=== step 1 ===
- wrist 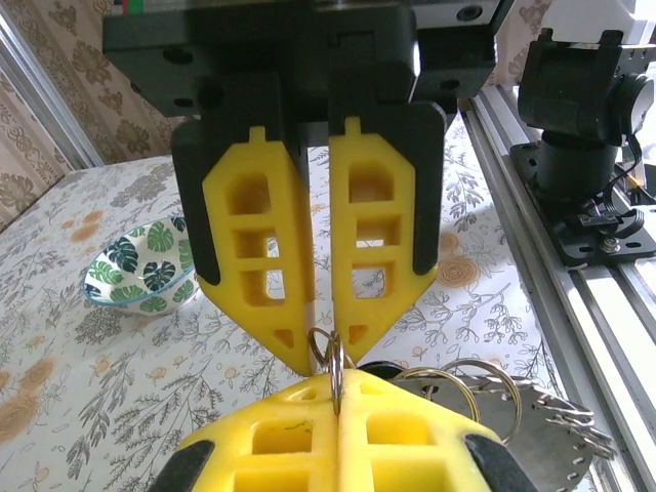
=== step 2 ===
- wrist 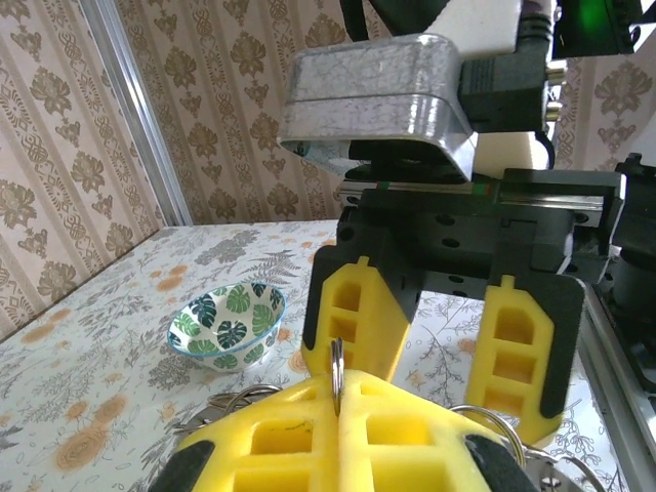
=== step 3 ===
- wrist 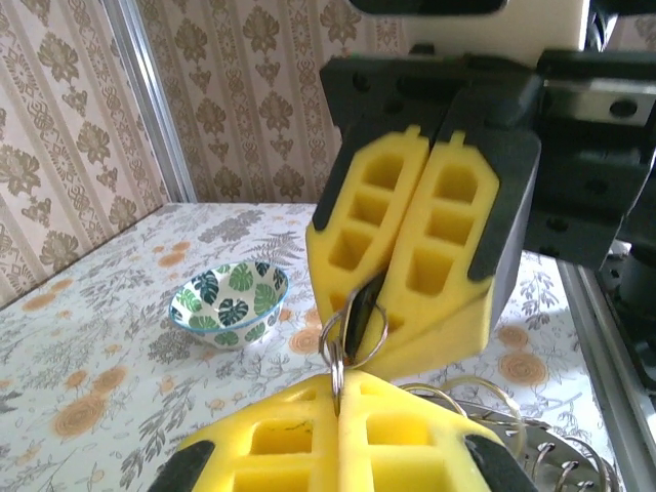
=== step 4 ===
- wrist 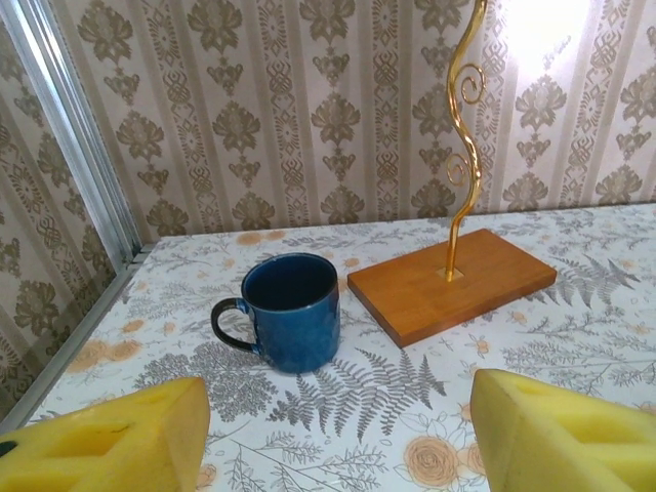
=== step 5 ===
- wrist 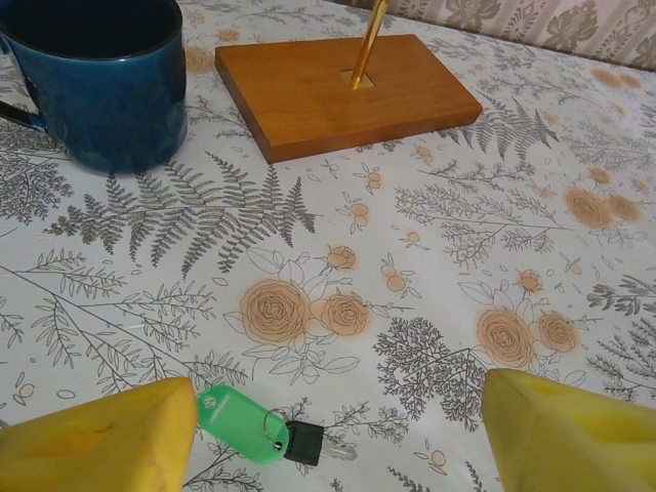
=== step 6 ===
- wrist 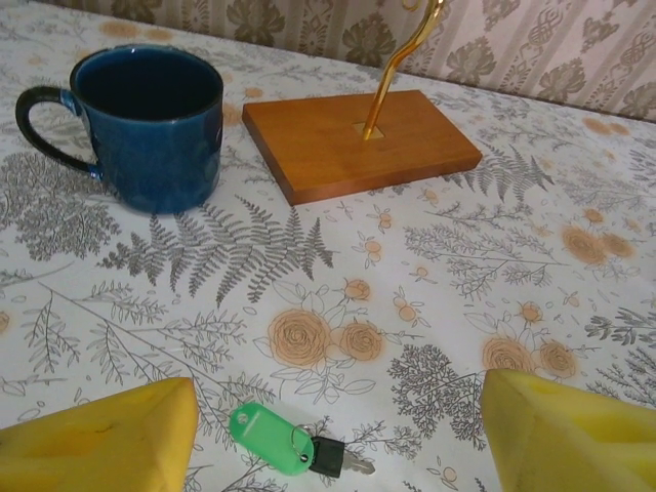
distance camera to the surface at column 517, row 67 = 21.1 inches
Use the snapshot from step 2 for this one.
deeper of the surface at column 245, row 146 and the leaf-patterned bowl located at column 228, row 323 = the surface at column 245, row 146
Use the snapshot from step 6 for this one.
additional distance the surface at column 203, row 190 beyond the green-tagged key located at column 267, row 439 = 3.4 inches
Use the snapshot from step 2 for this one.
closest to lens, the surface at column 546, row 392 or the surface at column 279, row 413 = the surface at column 279, row 413
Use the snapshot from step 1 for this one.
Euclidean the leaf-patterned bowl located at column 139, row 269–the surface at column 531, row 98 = 16.0 inches
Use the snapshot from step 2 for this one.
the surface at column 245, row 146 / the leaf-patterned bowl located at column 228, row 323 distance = 16.4 inches
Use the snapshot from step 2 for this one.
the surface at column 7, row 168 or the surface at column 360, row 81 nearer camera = the surface at column 360, row 81
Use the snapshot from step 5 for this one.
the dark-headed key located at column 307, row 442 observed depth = 7.6 inches
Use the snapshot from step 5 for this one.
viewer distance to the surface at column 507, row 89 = 17.0 inches
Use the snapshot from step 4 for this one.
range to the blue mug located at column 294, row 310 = 13.0 inches
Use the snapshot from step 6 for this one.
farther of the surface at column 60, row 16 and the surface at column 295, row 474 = the surface at column 60, row 16
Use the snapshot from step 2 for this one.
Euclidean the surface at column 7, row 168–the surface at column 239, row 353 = 19.0 inches
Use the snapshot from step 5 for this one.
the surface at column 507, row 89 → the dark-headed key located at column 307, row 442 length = 16.2 inches
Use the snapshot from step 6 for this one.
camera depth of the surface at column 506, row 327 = 11.7 inches
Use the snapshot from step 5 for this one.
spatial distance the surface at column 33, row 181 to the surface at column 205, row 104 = 5.1 inches
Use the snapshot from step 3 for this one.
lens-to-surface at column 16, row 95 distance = 22.3 inches
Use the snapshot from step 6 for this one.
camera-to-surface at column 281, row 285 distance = 10.9 inches
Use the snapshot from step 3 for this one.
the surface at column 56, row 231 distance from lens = 24.8 inches
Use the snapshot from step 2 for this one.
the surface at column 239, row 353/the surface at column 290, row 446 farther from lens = the surface at column 239, row 353
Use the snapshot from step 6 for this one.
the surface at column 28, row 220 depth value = 10.5 inches
